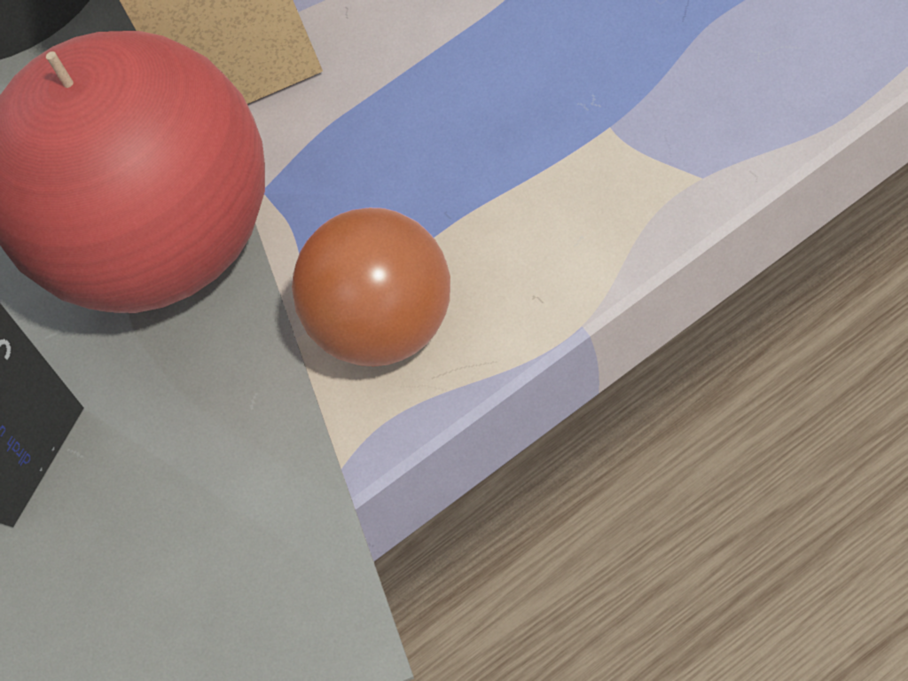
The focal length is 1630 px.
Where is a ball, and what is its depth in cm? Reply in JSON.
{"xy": [371, 286], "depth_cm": 38.9}
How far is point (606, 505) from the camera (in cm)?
112.6
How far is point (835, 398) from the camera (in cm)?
113.1
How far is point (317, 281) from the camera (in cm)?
39.3
